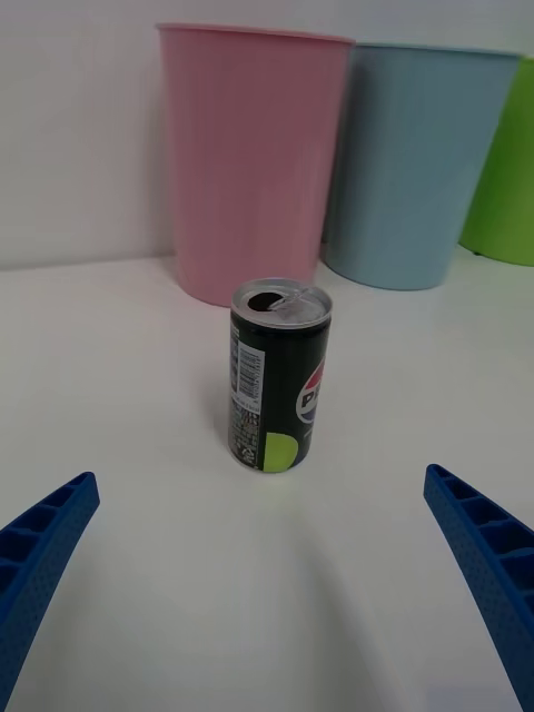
Of the surface at (129,30) and the can at (279,375), the one nearer the lens is the can at (279,375).
When the surface at (21,288) and the surface at (226,498) are compared by camera distance, the farther is the surface at (21,288).
The estimated depth of the surface at (369,547) from the camera is 8.8 inches.
The surface at (349,265) has a depth from the camera of 19.4 inches.
